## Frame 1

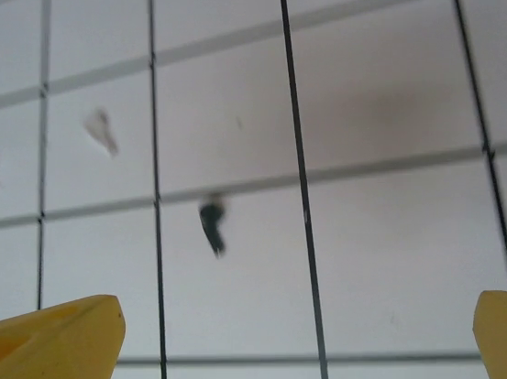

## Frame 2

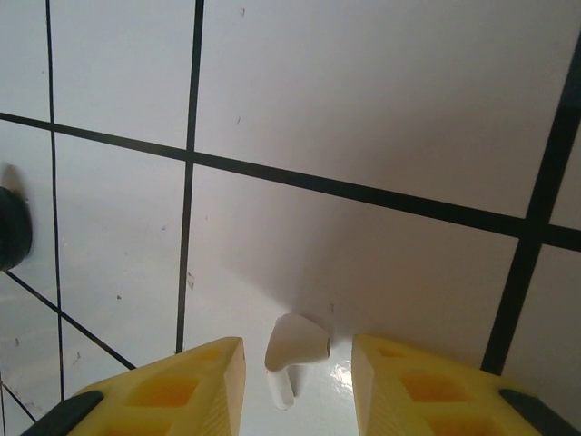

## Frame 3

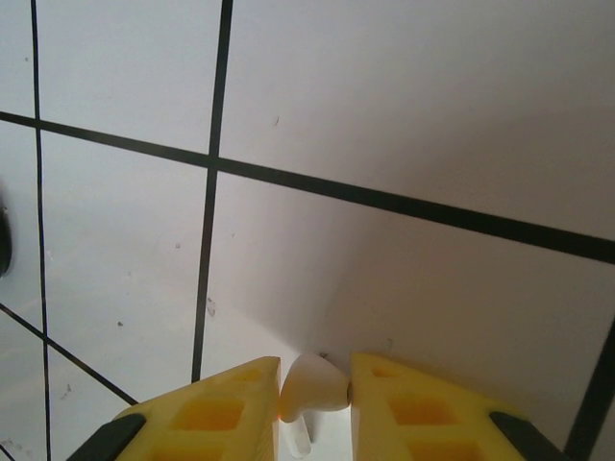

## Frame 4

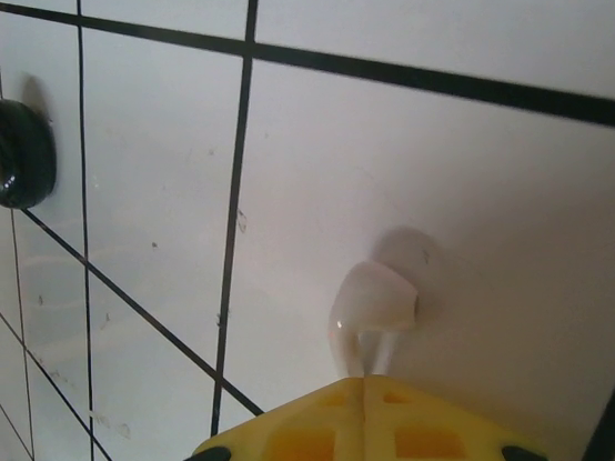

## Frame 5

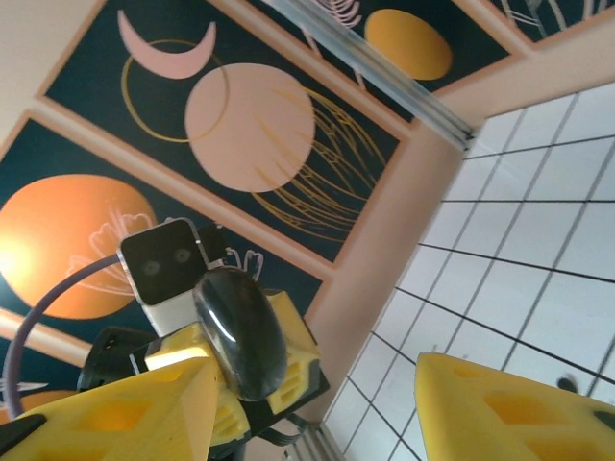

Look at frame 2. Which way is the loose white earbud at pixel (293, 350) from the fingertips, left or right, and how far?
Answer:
Estimate: 1mm to the left.
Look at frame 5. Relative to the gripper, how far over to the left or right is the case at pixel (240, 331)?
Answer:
It's 23mm to the left.
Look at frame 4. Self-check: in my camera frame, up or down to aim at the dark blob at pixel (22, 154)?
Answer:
Go up.
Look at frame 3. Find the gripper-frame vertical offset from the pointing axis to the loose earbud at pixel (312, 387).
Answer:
Nudge it 3mm down.
